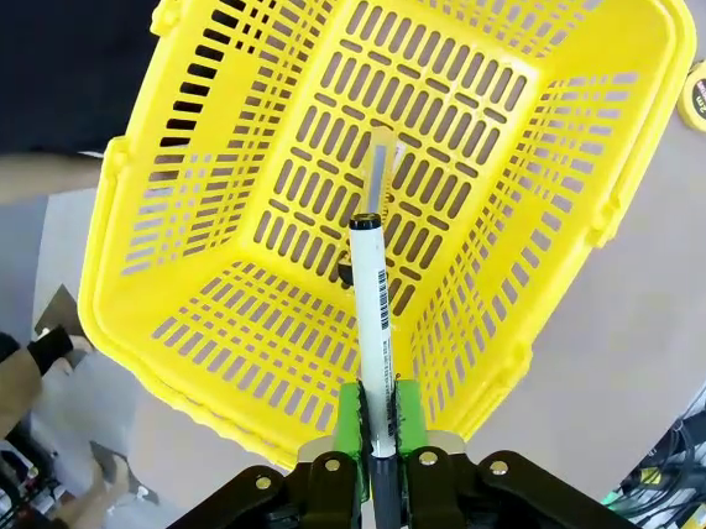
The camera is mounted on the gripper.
Query: Need to know the nearer one: point (212, 68) or the basket at pixel (204, 198).
(A) point (212, 68)
(B) the basket at pixel (204, 198)
Result: A
Query: How far does point (136, 232) lie from the point of view of this shot?
(A) 6.4 inches
(B) 10.8 inches
Result: B
Query: Based on this photo, what's the distance between point (215, 461) and the white marker at pixel (375, 323)?
(A) 41.9 inches
(B) 20.1 inches
(C) 29.0 inches
(D) 60.5 inches
Result: B
Query: distance from camera to the white marker at pixel (375, 323)?
(A) 9.1 inches
(B) 5.0 inches
(C) 2.8 inches
Result: B
Query: how far point (95, 239) from the basket at pixel (204, 198)
(A) 19.5 inches
(B) 4.1 inches
(C) 8.9 inches
Result: B
Query: How far away from the viewer does point (15, 345) sit?
(A) 33.1 inches
(B) 70.1 inches
(C) 315.2 inches
(D) 148.6 inches
Result: B
